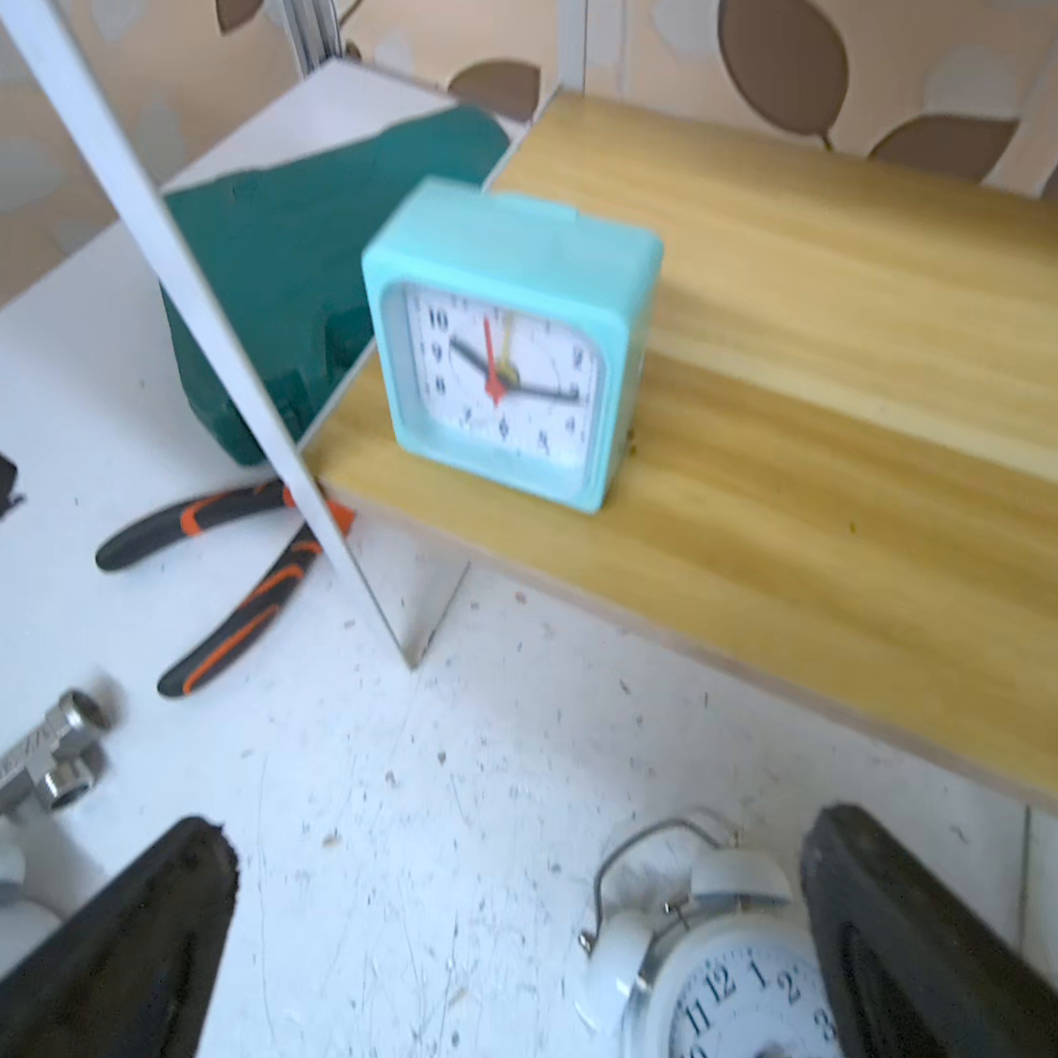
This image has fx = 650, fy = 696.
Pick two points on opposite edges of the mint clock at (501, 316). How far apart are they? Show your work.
True size ≈ 6.5 cm
Opposite edges: (469, 471), (526, 197)
Size in pixels = √((526 − 469)² + (471 − 197)²) = 280 px
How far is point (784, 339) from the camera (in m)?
0.200
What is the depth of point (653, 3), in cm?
45.3
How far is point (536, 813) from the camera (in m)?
0.282
